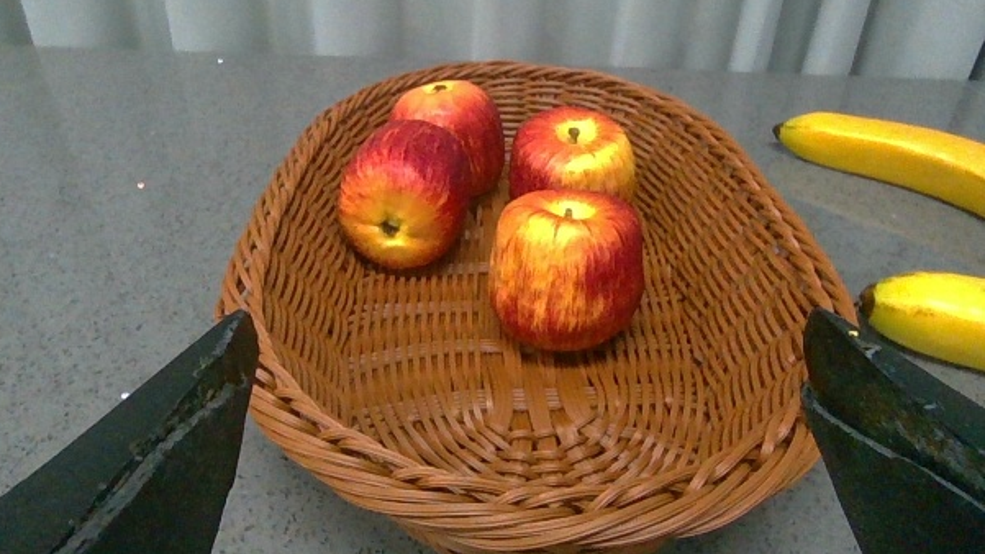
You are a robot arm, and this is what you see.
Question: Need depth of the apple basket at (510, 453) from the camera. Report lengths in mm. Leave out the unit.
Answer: 245

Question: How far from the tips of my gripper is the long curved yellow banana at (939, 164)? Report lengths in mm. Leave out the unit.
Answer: 447

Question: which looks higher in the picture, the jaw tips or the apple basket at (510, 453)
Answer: The jaw tips.

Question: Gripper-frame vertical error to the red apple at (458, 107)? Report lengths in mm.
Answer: 77 down

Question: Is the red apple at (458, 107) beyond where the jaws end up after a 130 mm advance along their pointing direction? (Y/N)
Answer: Y.

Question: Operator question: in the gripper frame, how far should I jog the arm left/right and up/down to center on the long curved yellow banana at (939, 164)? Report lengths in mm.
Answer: 307 right and 133 down

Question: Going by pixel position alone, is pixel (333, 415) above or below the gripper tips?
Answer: Below.

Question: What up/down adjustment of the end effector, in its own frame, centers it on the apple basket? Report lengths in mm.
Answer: 141 down

